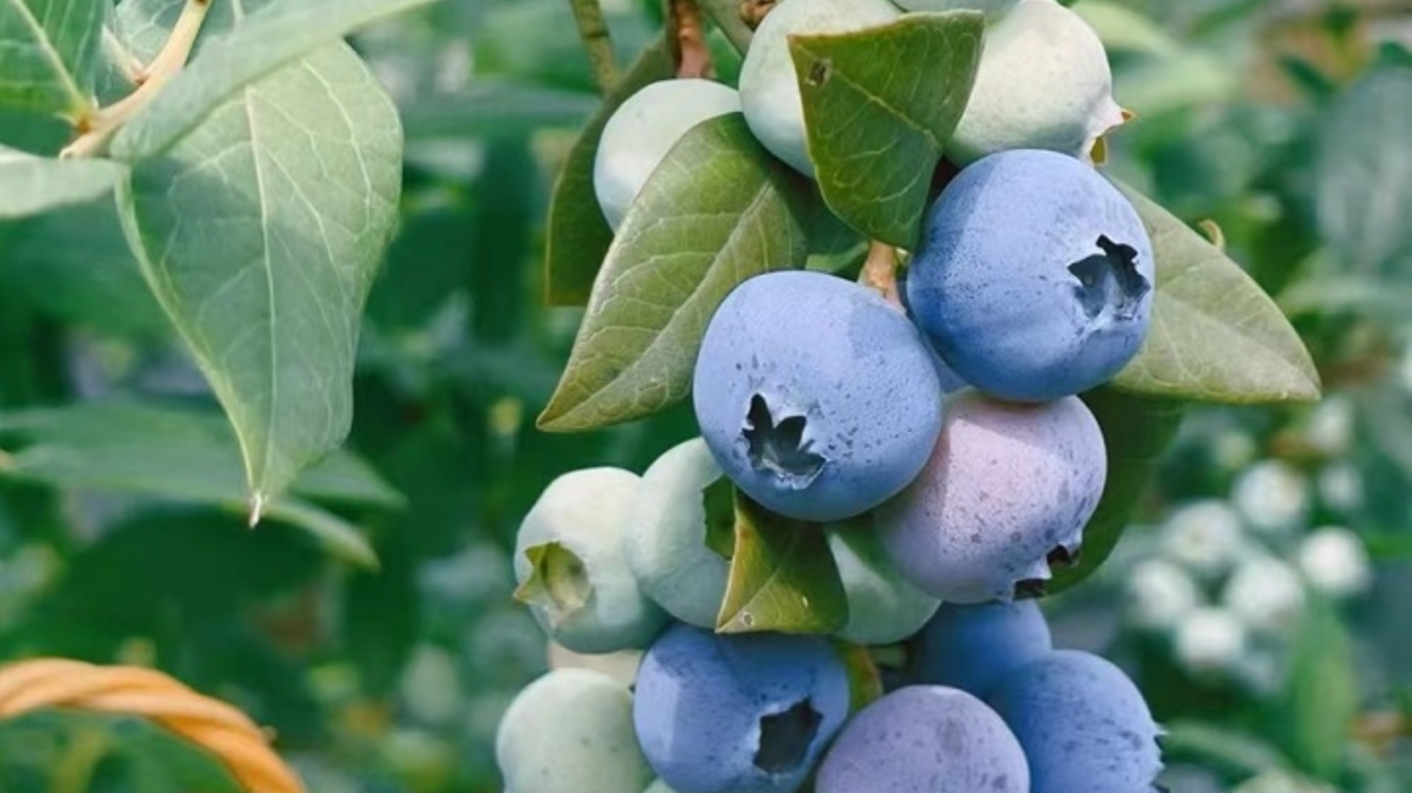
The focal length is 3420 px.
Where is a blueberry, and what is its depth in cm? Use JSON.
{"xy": [815, 395], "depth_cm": 22.3}
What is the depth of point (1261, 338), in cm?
24.7
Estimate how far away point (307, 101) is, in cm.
24.4
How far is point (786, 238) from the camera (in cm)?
24.0
